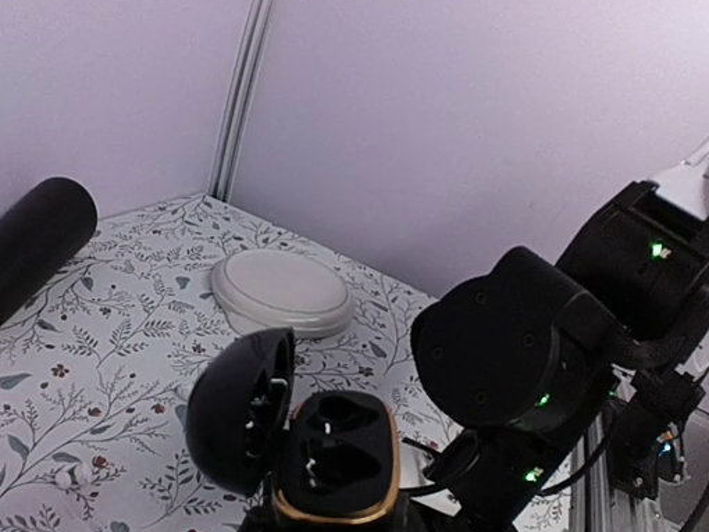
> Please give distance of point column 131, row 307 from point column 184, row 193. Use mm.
375 millimetres
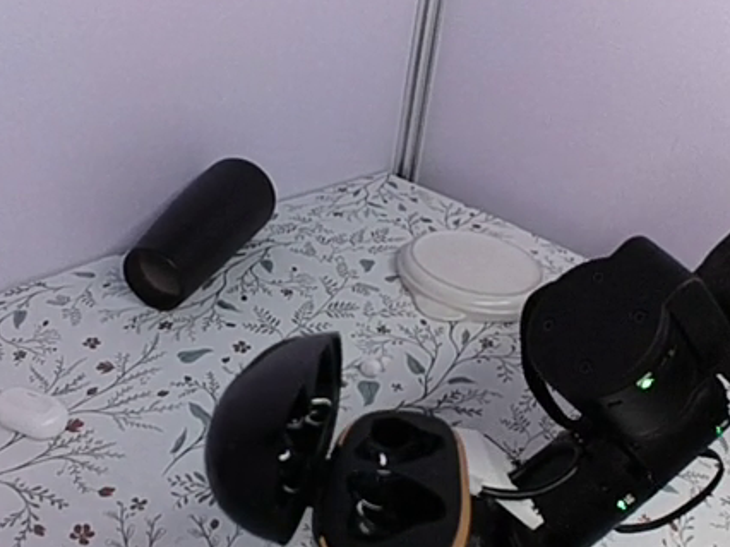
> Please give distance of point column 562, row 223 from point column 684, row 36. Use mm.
335 millimetres
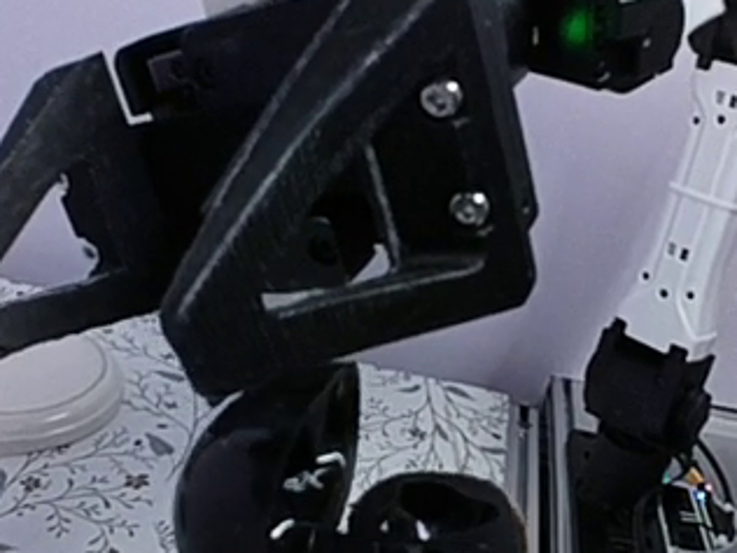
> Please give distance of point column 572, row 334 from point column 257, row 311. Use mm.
699 millimetres
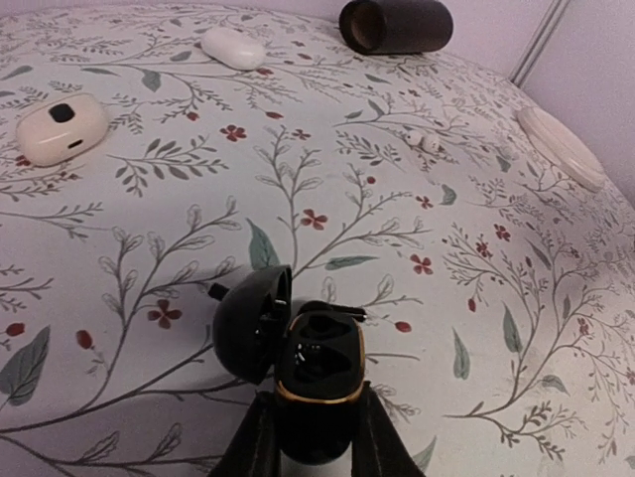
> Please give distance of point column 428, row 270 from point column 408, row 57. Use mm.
404 millimetres
